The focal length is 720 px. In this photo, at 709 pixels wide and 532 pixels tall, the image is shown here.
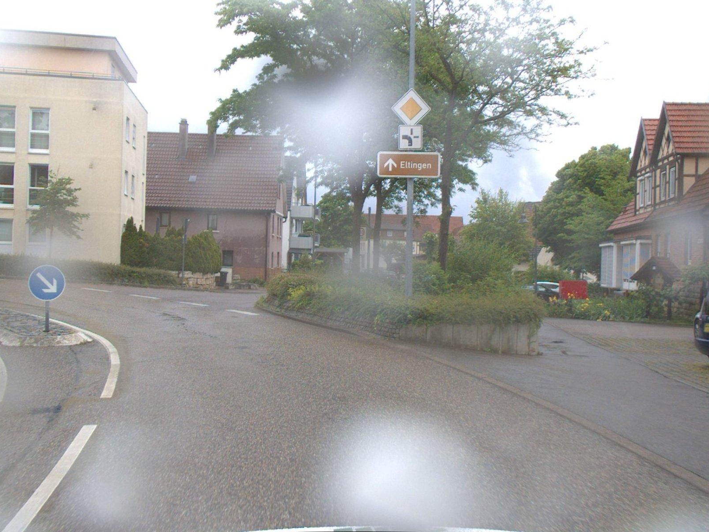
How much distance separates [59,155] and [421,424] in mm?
34707

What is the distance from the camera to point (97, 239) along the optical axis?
37.1 m

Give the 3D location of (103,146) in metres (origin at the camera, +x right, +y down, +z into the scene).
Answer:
(-13.05, -5.89, 37.14)

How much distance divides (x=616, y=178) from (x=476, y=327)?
3854 cm

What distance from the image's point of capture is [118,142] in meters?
37.2

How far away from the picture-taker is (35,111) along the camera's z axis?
36751 millimetres

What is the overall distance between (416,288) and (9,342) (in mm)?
8716

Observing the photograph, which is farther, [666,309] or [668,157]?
[668,157]

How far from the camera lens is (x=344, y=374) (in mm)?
9631

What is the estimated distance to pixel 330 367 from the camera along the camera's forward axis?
1035 cm

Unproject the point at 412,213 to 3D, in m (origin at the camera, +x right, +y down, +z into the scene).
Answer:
(2.44, -2.09, 30.11)

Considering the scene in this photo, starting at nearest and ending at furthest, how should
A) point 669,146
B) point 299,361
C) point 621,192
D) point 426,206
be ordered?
point 299,361
point 426,206
point 669,146
point 621,192

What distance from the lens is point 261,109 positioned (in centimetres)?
2378

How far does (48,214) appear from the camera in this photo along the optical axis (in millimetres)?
32366

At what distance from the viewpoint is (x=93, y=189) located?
37.1 meters

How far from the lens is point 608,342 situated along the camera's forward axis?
63.6 ft

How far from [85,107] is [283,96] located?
21845 millimetres

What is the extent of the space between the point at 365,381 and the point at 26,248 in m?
32.6

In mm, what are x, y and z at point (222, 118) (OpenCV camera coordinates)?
(-4231, -4516, 22964)

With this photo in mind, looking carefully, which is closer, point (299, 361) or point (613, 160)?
point (299, 361)

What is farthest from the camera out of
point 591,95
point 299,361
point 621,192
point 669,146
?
point 621,192

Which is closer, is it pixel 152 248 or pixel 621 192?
pixel 152 248

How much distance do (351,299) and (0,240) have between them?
1102 inches
